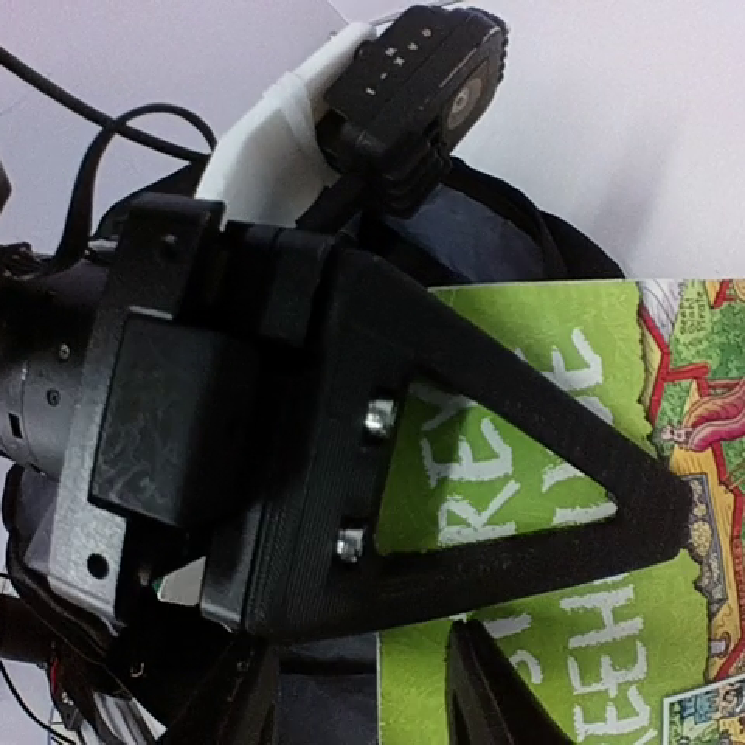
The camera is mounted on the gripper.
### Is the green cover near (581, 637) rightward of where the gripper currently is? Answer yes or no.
Yes.

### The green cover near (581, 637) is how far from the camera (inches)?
Approximately 3.7 inches.

